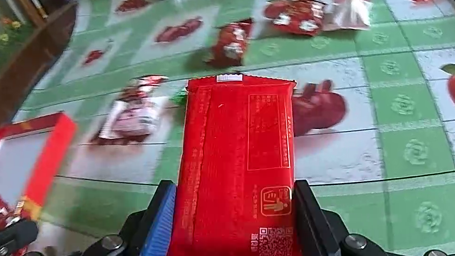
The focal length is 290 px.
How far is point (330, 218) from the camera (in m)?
0.086
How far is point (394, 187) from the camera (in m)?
0.171
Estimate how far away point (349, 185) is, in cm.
18.6
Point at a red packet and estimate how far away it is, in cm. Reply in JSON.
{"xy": [232, 231], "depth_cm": 10.3}
